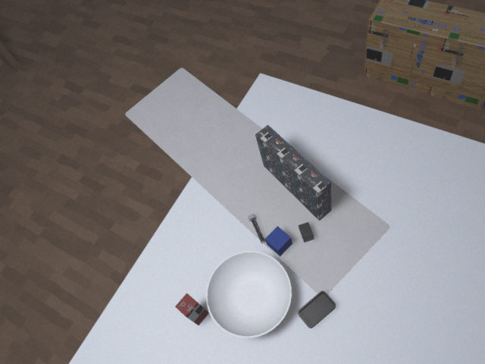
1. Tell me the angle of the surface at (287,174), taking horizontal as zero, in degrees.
90
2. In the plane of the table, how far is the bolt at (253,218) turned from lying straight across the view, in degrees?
68
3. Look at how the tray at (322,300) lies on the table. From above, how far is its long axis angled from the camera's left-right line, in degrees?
37
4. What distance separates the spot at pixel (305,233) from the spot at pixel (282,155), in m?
0.166
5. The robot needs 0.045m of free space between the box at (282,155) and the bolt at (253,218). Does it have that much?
Yes
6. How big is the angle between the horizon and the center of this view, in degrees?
60
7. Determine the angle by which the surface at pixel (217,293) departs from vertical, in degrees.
39
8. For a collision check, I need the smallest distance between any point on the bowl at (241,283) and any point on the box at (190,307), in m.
0.007
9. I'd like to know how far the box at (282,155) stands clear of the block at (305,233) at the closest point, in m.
0.023
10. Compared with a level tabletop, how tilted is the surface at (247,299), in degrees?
0
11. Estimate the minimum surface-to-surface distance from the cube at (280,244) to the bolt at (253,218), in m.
0.005
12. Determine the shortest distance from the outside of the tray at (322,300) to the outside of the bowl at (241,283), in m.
0.027
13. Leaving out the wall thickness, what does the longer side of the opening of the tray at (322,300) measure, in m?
0.061
